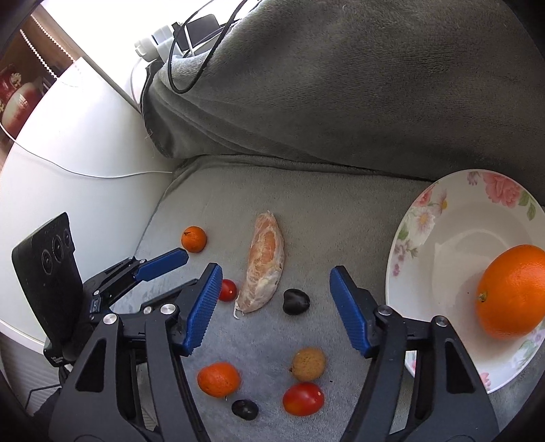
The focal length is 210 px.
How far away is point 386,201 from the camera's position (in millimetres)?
183

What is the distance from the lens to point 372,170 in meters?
0.205

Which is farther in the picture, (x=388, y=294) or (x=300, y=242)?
(x=300, y=242)

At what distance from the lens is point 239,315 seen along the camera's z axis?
0.657 ft

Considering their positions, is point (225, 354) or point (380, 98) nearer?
point (380, 98)

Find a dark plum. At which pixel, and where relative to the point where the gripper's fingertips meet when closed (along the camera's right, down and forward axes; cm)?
(295, 301), offset (1.7, 3.7, 3.7)

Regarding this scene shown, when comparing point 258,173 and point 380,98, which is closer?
point 380,98

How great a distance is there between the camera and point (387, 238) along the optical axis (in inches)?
6.55

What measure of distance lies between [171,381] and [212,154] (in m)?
0.364

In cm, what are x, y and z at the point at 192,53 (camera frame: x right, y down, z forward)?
(-8.7, -17.2, 16.2)

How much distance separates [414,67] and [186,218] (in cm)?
35.8

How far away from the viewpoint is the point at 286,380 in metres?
0.143

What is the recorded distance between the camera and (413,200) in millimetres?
168

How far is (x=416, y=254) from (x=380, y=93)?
11.8 cm

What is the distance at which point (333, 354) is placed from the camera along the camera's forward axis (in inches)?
5.50

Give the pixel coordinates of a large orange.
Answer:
(514, 292)

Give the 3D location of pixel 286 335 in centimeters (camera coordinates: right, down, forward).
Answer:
(1.1, 11.0, 16.7)

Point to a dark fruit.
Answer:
(244,409)

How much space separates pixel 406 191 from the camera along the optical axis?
6.89 inches

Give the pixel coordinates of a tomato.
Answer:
(302, 398)

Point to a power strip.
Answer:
(160,41)

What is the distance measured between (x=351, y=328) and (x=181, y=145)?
389 mm

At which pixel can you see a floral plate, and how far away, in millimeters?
(443, 238), 128 millimeters
